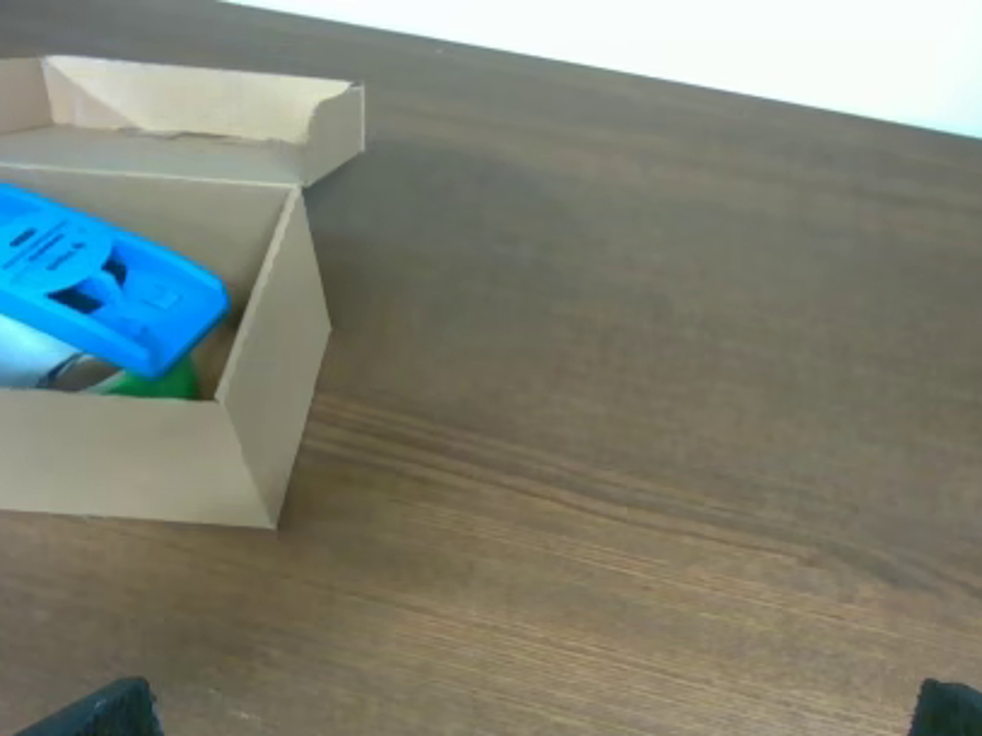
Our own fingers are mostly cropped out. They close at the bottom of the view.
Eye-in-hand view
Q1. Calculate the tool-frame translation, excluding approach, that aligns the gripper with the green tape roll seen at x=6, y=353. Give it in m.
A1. To center the green tape roll seen at x=6, y=353 on the tool axis, the gripper moves 0.248 meters left and 0.044 meters down.

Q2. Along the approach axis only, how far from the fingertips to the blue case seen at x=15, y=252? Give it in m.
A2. About 0.263 meters, forward only.

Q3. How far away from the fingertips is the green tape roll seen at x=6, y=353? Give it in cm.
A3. Around 36.6 centimeters to the green tape roll seen at x=6, y=353.

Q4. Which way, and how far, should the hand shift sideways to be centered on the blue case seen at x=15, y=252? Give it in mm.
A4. Estimate: 229 millimeters left.

